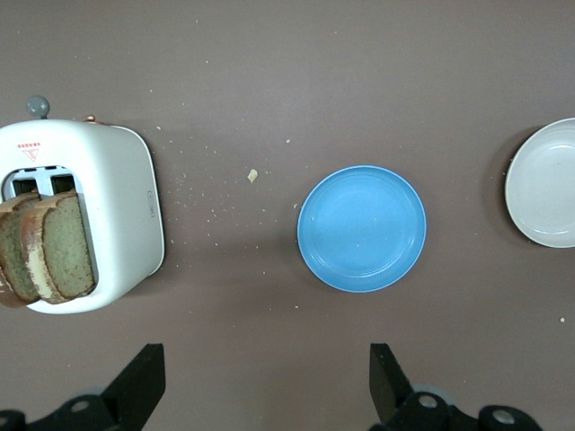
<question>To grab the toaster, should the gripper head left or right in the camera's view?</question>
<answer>left</answer>
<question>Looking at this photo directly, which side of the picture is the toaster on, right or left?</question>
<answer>left</answer>
